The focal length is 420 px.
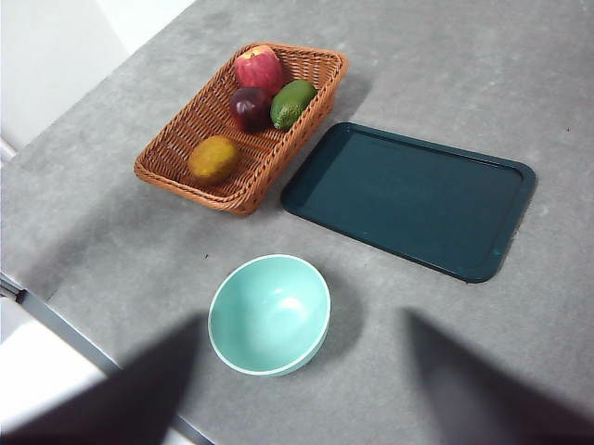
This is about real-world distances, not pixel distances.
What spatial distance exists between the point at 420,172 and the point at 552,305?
0.664ft

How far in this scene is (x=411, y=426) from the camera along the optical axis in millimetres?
359

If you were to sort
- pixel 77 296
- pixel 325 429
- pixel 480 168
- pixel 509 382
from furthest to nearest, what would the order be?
1. pixel 77 296
2. pixel 480 168
3. pixel 325 429
4. pixel 509 382

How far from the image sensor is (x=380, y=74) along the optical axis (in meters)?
0.640

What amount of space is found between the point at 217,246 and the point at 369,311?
0.690ft

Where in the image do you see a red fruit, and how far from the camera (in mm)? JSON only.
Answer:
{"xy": [259, 67], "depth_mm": 598}

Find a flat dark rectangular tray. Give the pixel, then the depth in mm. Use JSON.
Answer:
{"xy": [407, 198], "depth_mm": 492}

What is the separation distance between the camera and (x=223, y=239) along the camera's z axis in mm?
530

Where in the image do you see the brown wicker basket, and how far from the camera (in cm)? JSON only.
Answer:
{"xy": [202, 124], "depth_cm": 62.1}

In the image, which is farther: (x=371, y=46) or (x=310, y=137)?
(x=371, y=46)

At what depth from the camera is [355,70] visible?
2.162 ft

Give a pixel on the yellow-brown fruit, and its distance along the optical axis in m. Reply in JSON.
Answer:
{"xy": [213, 158], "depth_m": 0.536}

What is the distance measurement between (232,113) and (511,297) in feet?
1.365

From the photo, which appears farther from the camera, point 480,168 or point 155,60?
point 155,60

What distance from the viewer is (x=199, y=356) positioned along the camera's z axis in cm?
10.6

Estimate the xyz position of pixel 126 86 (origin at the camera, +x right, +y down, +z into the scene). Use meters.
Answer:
(-0.337, -0.256, 0.798)

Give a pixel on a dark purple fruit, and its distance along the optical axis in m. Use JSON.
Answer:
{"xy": [251, 106], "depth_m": 0.569}

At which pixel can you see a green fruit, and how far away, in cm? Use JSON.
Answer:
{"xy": [292, 102], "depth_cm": 55.8}

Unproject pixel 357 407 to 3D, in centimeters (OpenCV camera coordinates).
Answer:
(4.8, 16.8, 37.9)

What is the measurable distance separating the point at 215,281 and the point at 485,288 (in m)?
0.295

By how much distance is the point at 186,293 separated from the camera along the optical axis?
49.6 centimetres

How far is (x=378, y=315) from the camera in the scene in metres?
0.424

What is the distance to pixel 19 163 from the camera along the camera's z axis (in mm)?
735
